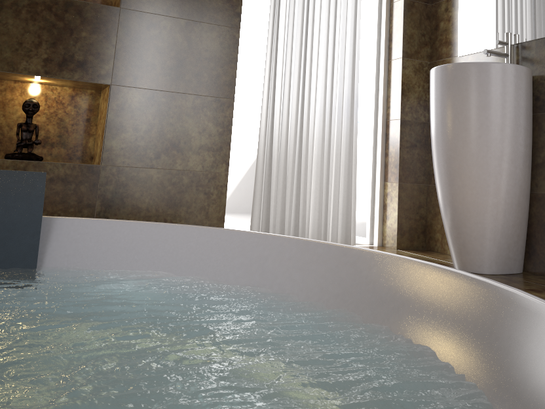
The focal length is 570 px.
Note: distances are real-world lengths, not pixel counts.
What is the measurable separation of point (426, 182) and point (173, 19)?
168 centimetres

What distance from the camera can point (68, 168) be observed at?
2480 mm

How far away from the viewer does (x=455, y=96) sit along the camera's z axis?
2.42 meters

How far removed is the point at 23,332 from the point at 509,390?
78cm

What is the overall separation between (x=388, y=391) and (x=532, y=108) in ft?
6.87

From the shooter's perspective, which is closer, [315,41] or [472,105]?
[472,105]

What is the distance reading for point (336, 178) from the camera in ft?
9.71

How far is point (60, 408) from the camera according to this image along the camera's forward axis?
0.76 m

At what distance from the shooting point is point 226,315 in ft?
3.97

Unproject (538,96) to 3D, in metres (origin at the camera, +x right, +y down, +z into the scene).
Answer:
(1.23, -0.49, 2.53)

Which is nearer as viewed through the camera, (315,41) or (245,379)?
(245,379)

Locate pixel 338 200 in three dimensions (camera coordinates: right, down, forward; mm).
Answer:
(342, -21, 2972)

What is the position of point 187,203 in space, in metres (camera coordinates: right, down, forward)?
(-0.39, -0.01, 2.70)

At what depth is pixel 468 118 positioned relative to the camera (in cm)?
239

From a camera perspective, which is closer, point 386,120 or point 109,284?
point 109,284

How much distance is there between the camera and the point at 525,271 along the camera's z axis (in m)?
2.65

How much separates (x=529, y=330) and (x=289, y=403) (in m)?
0.36

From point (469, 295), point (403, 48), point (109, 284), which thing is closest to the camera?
point (469, 295)

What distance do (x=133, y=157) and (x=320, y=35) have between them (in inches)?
45.4

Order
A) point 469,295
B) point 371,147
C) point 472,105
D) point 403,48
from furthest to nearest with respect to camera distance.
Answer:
point 371,147
point 403,48
point 472,105
point 469,295

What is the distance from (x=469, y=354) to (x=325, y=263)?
507 mm

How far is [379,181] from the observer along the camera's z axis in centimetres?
330

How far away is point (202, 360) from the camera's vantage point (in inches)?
37.8
